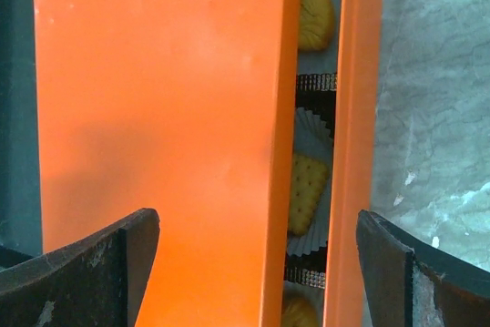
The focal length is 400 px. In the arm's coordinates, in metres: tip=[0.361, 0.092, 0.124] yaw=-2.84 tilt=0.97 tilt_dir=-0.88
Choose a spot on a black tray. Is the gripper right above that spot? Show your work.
Black tray: at (0, 157)
Where the gripper would land: (353, 199)
Offset right in the picture ≈ -0.401 m
Offset up in the picture ≈ 0.033 m
Picture right, in the arm's axes = (cos(yaw), sin(yaw)) = (cos(-2.84), sin(-2.84)) = (-0.955, -0.297)
Picture up, in the arm's axes = (-sin(yaw), cos(yaw)) = (0.297, -0.955)
Move = offset right * picture right + offset up * picture up = -0.401 * (-0.955, -0.297) + 0.033 * (0.297, -0.955) = (0.393, 0.088) m
Goal = tip + move = (0.361, 0.092) + (0.393, 0.088) = (0.754, 0.180) m
Distance to move = sqrt(0.393^2 + 0.088^2) = 0.403 m
Lined up (within 0.02 m)? 0.403 >= 0.02, so no
